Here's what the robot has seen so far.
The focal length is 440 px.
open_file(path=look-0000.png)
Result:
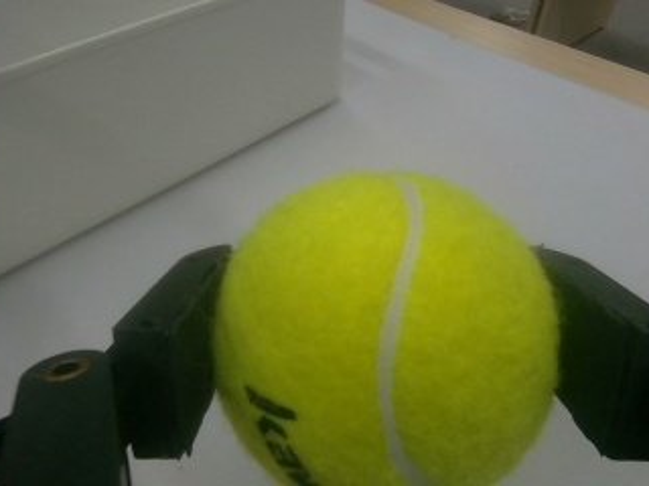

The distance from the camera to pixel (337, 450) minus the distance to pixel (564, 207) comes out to -0.176 m.
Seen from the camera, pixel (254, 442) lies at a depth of 0.075 m.
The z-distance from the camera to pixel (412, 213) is 0.073 m.
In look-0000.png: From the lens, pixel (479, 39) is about 0.430 m away.
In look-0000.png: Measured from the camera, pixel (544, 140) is 0.284 m away.
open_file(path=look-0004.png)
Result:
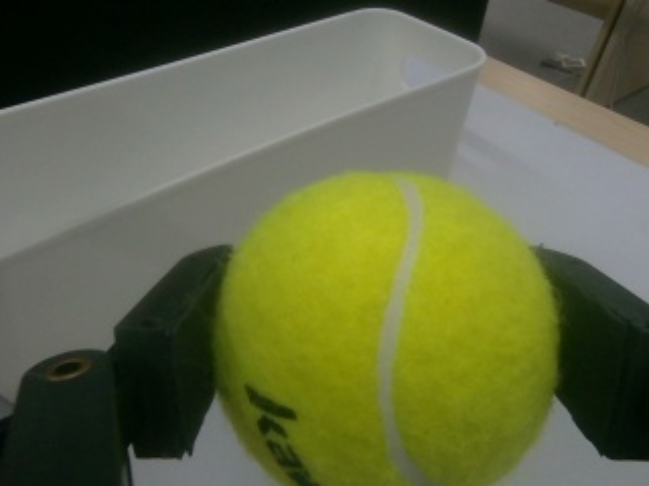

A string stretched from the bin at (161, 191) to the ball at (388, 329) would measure 0.120 m.
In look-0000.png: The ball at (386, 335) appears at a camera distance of 0.066 m.
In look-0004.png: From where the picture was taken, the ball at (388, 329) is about 0.063 m away.
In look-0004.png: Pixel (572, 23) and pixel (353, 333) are 2.726 m apart.
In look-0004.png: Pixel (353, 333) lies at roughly 0.063 m from the camera.
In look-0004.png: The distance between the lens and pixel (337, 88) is 0.294 m.
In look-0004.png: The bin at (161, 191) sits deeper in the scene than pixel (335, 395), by 0.096 m.
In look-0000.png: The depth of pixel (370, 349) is 0.066 m.
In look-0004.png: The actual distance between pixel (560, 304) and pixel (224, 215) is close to 0.135 m.
